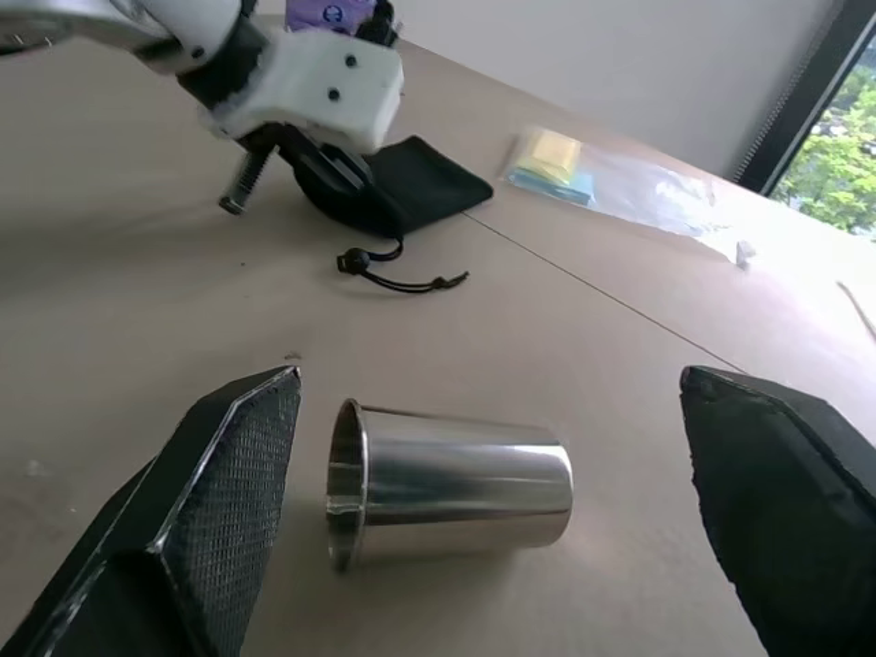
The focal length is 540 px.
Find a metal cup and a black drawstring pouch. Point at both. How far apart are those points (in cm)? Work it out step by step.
Metal cup: at (420, 485), depth ≈ 17.3 cm
Black drawstring pouch: at (390, 192), depth ≈ 37.4 cm
Offset across the image ≈ 14.7 cm
Depth offset = 37.4 - 17.3 = 20.1 cm
Distance = √(offset across the image² + depth offset²) = √(14.7² + 20.1²) = 24.9 cm
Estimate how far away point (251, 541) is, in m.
0.077
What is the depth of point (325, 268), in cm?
32.7
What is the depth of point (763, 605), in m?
0.072
